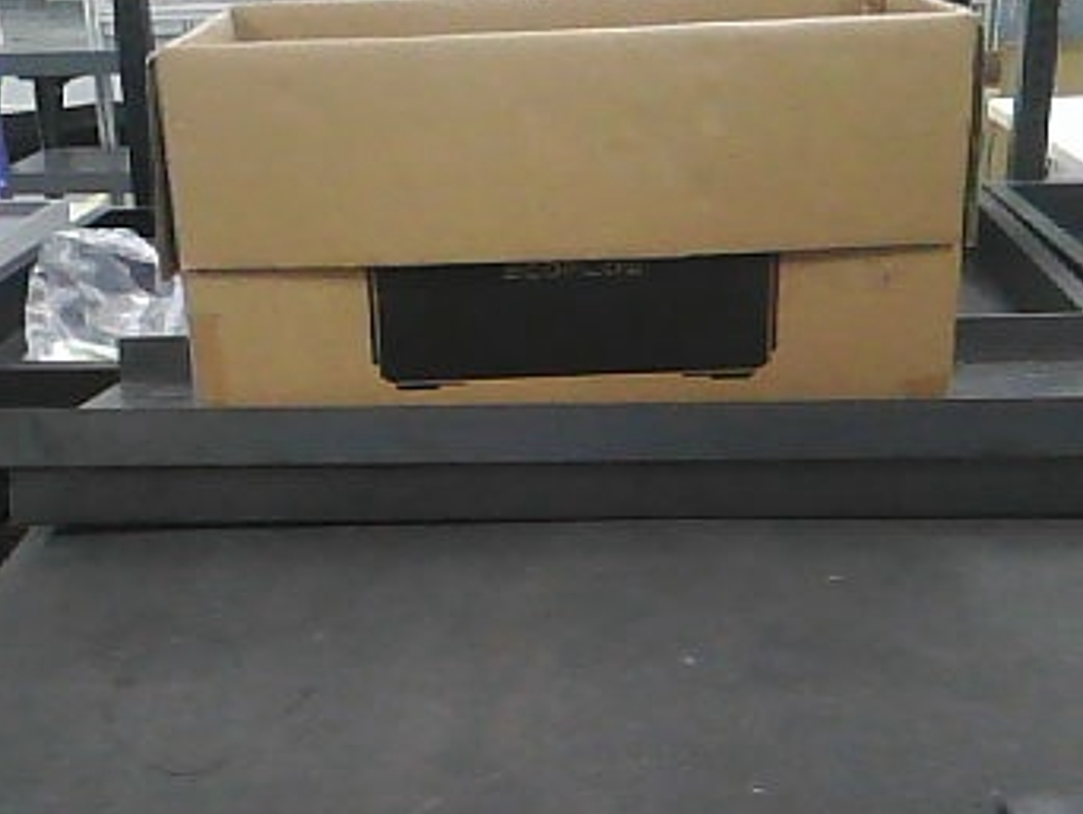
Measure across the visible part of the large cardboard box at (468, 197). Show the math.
Real size ≈ 45.3 cm
Edges: (172, 205), (966, 184)
Size in the image = √((966 − 172)² + (205 − 184)²) = 794 px
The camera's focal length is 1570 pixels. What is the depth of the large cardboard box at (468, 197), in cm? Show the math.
Distance from the camera = focal length × real size / size in the image = 1570 × 45.3 / 794 = 89.6 cm
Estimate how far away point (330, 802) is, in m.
0.69
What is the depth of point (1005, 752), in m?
0.71
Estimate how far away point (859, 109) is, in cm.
88.2
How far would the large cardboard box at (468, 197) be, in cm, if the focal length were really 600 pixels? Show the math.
Distance from the camera = focal length × real size / size in the image = 600 × 45.3 / 794 = 34.2 cm
